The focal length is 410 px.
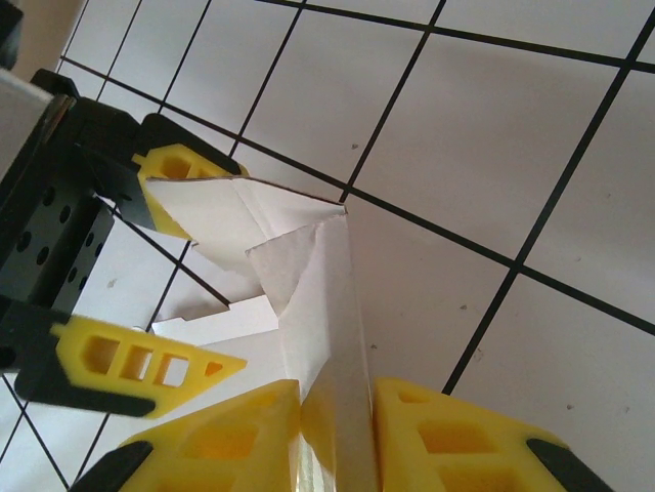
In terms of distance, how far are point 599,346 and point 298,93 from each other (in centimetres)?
21.8

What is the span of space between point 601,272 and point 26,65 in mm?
618

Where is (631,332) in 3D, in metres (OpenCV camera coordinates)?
(0.122, 0.033, 0.160)

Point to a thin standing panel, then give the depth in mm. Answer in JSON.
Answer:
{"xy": [333, 308], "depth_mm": 92}

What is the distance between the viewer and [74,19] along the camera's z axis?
0.441 m

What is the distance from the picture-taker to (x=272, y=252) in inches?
4.18

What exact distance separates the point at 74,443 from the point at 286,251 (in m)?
0.325

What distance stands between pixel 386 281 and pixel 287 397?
0.463 ft

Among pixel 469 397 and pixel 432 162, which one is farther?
pixel 432 162

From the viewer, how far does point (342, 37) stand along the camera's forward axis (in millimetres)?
255

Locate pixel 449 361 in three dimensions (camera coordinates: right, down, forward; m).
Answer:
(0.058, 0.053, 0.192)

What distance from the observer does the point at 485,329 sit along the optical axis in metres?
0.186

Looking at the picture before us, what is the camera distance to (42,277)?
14.5cm

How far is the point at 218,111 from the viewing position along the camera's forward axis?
30.0cm

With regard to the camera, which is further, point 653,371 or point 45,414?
point 45,414

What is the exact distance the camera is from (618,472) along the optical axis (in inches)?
6.10

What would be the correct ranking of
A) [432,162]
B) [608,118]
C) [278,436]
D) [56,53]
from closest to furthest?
[278,436] < [608,118] < [432,162] < [56,53]

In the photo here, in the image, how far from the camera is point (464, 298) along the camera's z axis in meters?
0.193
